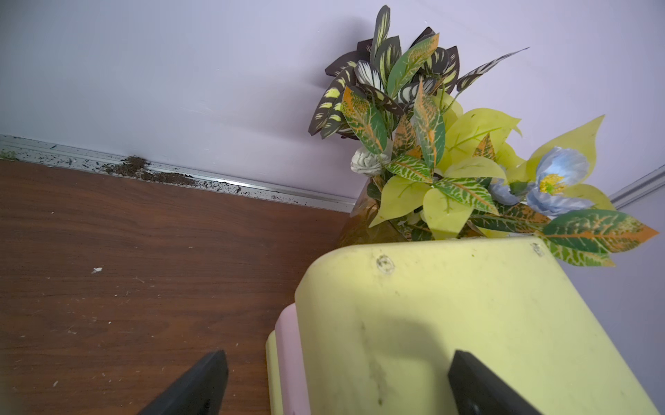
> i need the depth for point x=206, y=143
Roughly 35.5 centimetres.
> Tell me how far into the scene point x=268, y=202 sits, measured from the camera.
It's 40.5 centimetres away.
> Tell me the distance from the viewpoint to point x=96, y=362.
It's 22.6 centimetres away.
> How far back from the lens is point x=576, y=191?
It's roughly 19.8 centimetres from the lens.
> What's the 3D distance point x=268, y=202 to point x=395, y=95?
Straight line: 26.2 centimetres.
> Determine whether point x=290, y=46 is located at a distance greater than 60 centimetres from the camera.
No.
